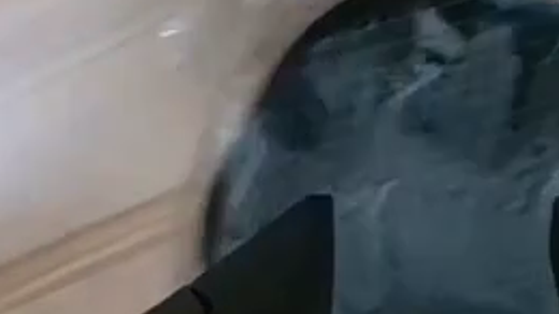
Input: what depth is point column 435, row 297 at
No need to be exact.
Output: About 14 centimetres.
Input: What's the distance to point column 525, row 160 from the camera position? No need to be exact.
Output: About 13 centimetres.
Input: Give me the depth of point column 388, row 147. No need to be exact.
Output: About 13 centimetres.
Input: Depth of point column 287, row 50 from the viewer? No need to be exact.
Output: About 13 centimetres.
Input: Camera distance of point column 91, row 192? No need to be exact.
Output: About 15 centimetres.
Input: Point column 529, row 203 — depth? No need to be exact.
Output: About 13 centimetres.
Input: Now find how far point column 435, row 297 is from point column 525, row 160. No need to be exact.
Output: About 4 centimetres.
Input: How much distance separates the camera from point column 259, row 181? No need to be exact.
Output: About 14 centimetres.
